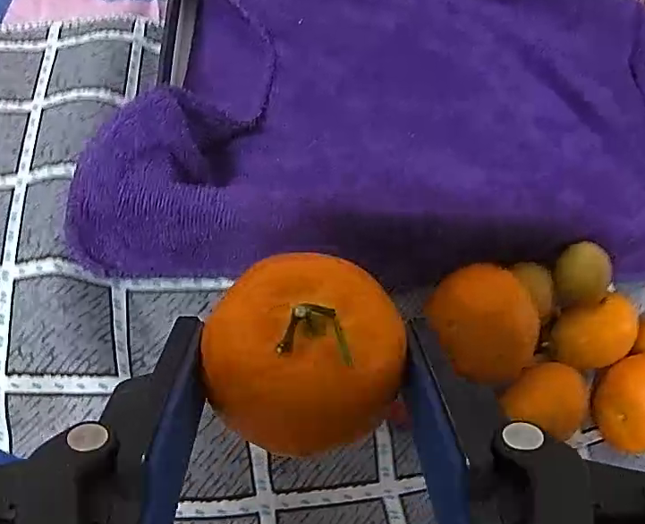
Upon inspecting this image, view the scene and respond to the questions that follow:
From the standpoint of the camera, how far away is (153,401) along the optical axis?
85 millimetres

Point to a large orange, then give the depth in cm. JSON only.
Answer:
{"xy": [304, 352], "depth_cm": 9.6}

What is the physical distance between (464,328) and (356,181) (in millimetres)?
78

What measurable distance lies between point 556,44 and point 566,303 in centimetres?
20.4

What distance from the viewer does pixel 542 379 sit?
0.585 ft

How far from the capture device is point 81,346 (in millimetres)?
157

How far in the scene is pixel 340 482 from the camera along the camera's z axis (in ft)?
0.545

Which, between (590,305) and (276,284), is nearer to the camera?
(276,284)

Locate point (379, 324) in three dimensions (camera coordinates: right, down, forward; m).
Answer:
(0.011, 0.012, 0.103)

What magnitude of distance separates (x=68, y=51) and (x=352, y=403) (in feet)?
0.664

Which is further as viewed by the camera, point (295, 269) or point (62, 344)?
point (62, 344)

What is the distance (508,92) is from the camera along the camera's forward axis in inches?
10.84

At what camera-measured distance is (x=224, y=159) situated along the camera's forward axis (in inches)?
8.04

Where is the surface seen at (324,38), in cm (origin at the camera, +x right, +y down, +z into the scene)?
(0.1, -10.9, 25.5)

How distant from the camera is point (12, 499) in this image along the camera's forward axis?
2.60 inches

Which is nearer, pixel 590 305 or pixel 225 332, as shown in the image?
pixel 225 332

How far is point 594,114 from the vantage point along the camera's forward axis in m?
0.281

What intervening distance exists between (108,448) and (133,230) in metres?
0.101
